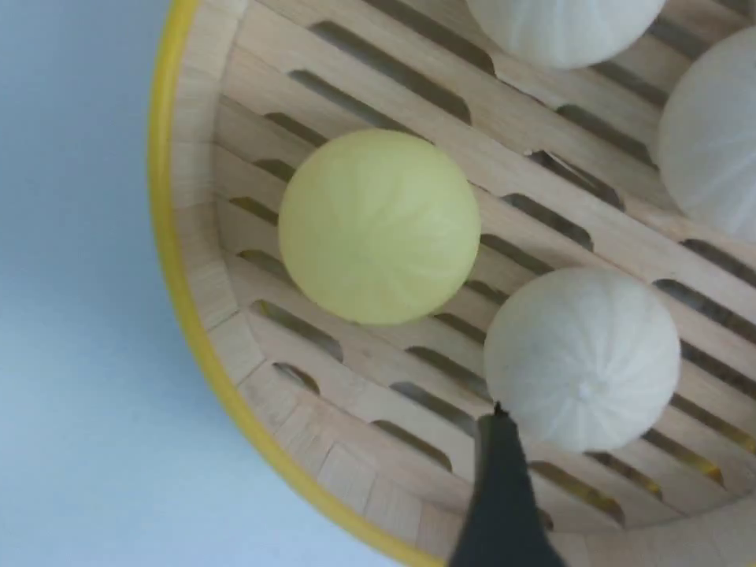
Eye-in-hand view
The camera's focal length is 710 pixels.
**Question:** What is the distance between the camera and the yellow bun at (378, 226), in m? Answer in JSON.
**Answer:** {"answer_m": 0.184}

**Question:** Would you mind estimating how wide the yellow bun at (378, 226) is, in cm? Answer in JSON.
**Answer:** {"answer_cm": 5.5}

